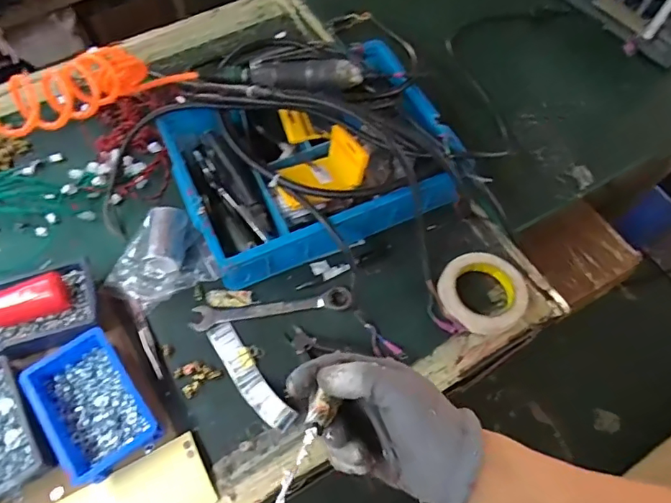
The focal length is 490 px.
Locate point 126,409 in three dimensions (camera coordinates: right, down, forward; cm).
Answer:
(-24.3, 18.5, 56.1)

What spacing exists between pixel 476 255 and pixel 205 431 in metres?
0.414

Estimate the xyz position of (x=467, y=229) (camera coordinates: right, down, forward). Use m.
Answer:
(0.187, -0.031, 0.717)

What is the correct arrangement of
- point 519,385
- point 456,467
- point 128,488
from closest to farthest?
point 456,467
point 128,488
point 519,385

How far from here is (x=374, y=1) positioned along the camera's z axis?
1.203 m

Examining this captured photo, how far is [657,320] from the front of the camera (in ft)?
4.974

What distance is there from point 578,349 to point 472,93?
1.169m

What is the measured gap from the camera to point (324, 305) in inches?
25.27

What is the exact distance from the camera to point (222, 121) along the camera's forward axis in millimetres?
677

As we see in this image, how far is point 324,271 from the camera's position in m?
0.673

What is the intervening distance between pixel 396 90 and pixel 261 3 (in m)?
0.402

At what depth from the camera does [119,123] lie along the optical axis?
73.9 cm

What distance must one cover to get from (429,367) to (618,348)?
1.233 metres

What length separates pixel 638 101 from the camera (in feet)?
3.183

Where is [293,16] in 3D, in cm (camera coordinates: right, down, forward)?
(-8.1, -44.1, 92.2)

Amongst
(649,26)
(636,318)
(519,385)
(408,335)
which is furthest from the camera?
(636,318)

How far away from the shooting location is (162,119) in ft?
2.246

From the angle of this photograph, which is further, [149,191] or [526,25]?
[526,25]

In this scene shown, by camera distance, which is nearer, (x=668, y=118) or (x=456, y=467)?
(x=456, y=467)

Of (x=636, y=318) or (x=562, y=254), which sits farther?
(x=636, y=318)

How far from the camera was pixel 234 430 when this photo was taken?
579mm

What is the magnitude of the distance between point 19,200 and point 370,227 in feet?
1.661

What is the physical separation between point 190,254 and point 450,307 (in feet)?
1.157
